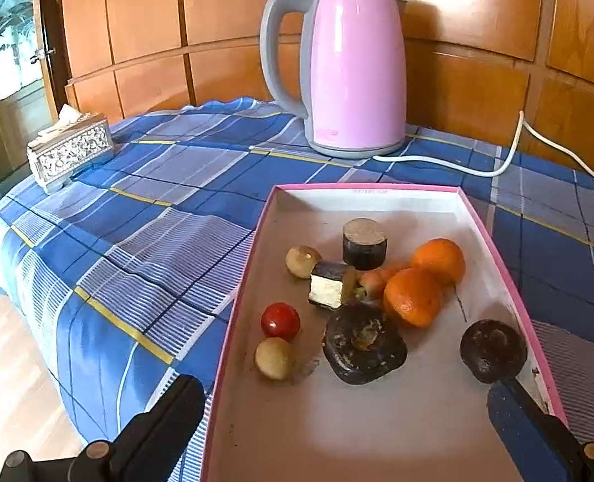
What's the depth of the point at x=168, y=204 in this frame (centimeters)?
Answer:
Around 40.4 cm.
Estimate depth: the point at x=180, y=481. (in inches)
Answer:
Around 6.5 in.
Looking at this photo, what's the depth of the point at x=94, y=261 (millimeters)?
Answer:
Around 321 mm.
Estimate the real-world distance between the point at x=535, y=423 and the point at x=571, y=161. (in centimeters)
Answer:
Around 54.4 cm.
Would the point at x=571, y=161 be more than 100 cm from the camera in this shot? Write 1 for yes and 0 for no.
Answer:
0
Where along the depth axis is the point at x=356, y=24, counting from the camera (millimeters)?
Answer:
Around 346 mm.
